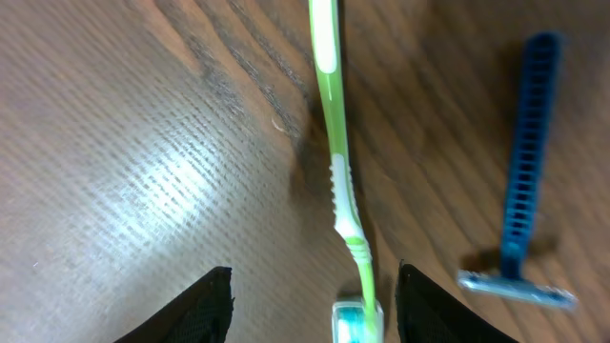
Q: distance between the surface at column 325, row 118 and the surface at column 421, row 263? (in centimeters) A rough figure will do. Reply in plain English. The vector from the surface at column 325, row 118 to the surface at column 421, row 263 has a length of 9 centimeters.
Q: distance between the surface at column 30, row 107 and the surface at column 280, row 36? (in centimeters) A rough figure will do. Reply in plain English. The vector from the surface at column 30, row 107 to the surface at column 280, row 36 has a length of 11 centimeters.
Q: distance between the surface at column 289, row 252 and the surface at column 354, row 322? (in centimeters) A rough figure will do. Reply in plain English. The vector from the surface at column 289, row 252 to the surface at column 354, row 322 has a length of 5 centimeters.
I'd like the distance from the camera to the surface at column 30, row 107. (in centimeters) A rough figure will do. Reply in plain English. The surface at column 30, row 107 has a depth from the camera of 13 centimeters.
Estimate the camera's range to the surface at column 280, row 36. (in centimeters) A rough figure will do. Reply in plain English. In this image, the depth of the surface at column 280, row 36 is roughly 12 centimeters.
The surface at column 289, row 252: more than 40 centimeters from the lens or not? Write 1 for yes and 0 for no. 0
